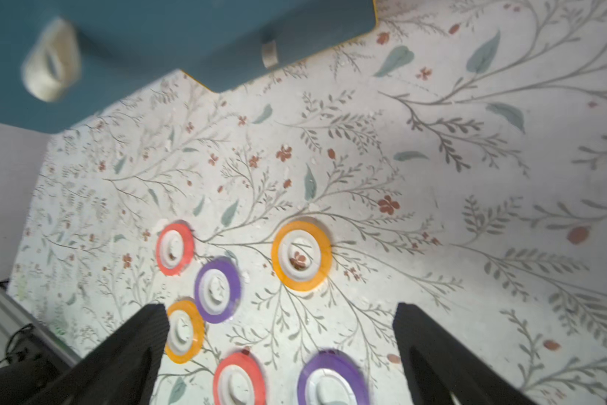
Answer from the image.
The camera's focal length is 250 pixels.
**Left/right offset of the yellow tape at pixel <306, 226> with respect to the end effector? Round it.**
Probably 2 cm to the right.

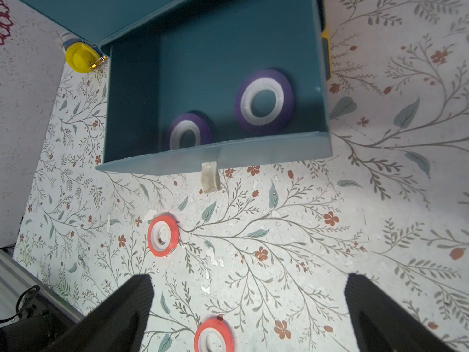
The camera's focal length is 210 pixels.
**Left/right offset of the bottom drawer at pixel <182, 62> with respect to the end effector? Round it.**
Probably 8 cm to the left.

